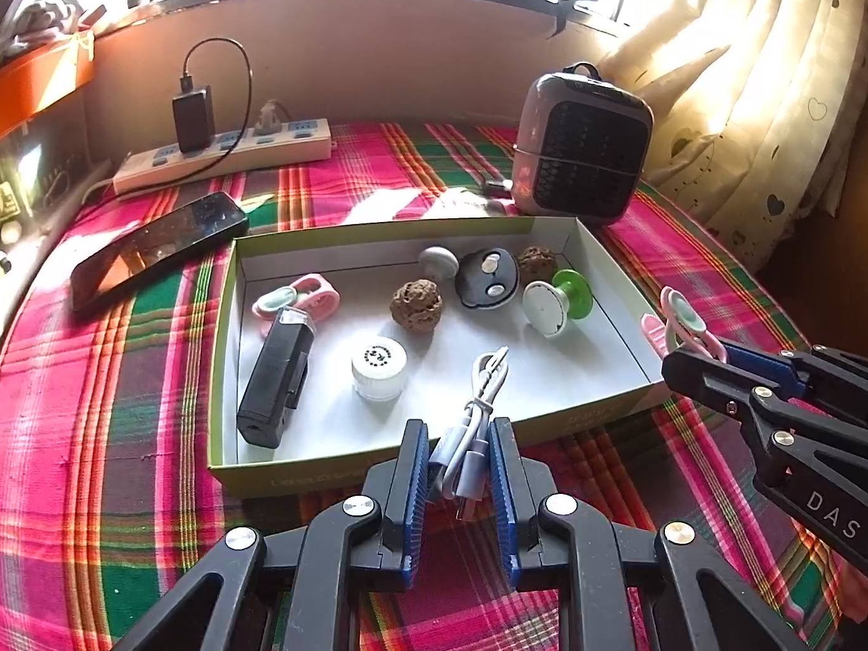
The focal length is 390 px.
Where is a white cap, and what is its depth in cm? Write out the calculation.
Location: (377, 361)
Edges: (379, 336), (379, 400)
Apparent span = 400 - 336 = 64 px
Real span ≈ 3.1 cm
Depth = focal length · real span / apparent span = 390 · 3.1 / 64 = 18.9 cm
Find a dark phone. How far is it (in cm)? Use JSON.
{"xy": [146, 253], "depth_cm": 21.9}
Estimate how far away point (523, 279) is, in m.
0.25
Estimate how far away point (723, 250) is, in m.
0.39
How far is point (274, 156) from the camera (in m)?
0.34
